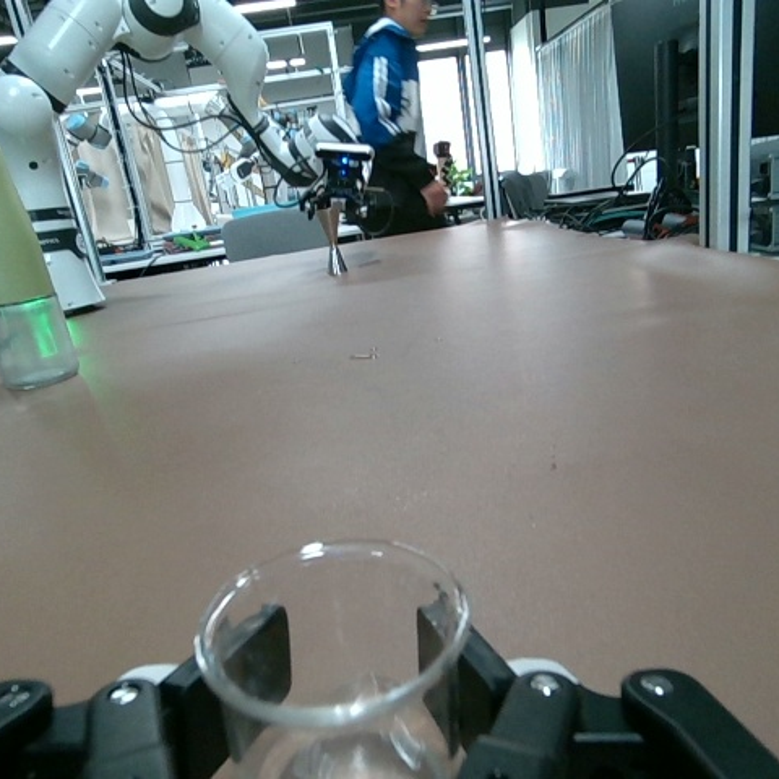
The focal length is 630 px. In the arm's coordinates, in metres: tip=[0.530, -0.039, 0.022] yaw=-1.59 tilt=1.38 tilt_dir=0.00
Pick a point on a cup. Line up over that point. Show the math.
Cup: pixel (331, 645)
Spot straight below the gripper: (357, 620)
Offset right in the image ≈ -0.005 m
Offset up in the image ≈ -0.011 m
Image right, in the arm's axes = (cos(yaw), sin(yaw)) = (cos(-1.59), sin(-1.59)) = (-0.019, -1.000)
Image up, in the arm's axes = (-sin(yaw), cos(yaw)) = (1.000, -0.019)
Move = offset right * image right + offset up * image up = -0.005 * (-0.019, -1.000) + (-0.011) * (1.000, -0.019) = (-0.011, 0.005) m
Goal = tip + move = (0.530, -0.039) + (-0.011, 0.005) = (0.519, -0.034) m
Distance to move = sqrt((-0.011)^2 + 0.005^2) = 0.012 m
Lined up already (within 0.02 m)? 0.012 < 0.02, so yes
